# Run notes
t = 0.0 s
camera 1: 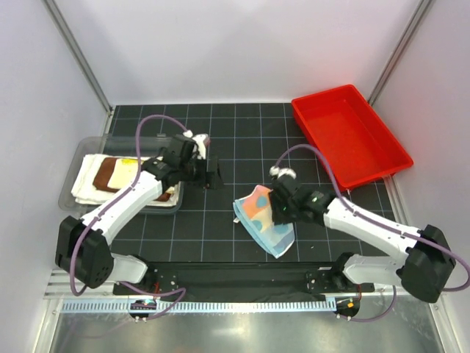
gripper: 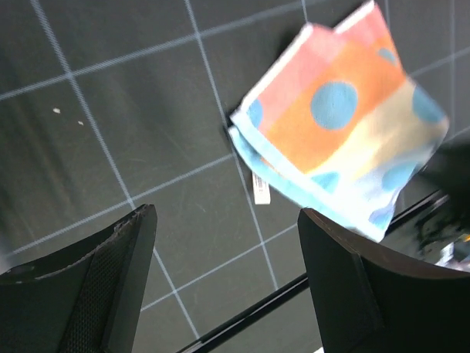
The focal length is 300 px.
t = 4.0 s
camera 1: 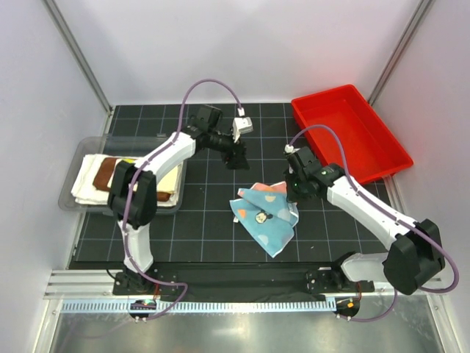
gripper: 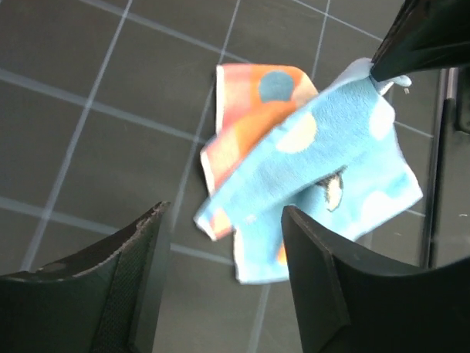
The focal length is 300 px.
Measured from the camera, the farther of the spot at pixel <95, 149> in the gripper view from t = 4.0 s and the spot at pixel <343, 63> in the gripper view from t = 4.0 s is the spot at pixel <343, 63> in the gripper view from t = 4.0 s.
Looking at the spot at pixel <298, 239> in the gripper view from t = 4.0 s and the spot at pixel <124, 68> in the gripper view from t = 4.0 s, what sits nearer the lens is the spot at pixel <298, 239> in the gripper view from t = 4.0 s.
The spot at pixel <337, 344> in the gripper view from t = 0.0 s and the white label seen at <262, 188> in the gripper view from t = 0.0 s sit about 21.6 cm from each other.
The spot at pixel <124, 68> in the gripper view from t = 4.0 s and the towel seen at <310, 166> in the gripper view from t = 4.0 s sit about 20.8 cm from each other.
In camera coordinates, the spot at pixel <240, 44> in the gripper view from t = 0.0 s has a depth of 26.7 cm.
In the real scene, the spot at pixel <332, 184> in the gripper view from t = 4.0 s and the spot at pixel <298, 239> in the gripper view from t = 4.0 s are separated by 19.5 cm, point to point.
